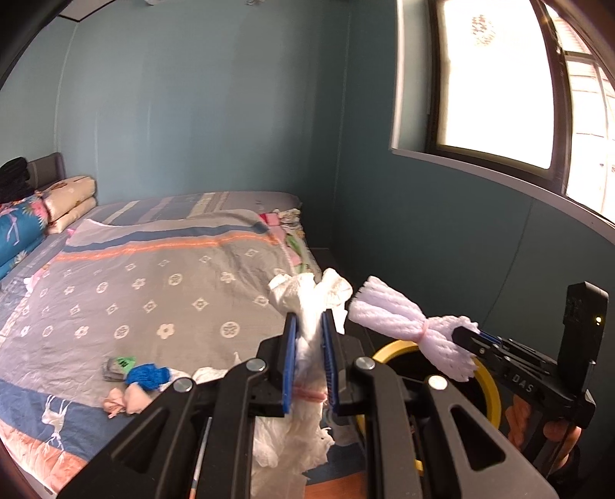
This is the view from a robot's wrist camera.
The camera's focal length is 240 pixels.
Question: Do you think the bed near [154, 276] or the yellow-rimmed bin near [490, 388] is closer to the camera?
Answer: the yellow-rimmed bin

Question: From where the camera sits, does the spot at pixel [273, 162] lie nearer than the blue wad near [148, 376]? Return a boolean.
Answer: false

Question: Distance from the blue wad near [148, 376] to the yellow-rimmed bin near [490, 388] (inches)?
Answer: ~24.3 inches

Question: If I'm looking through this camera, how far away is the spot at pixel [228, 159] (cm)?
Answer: ~152.6 centimetres

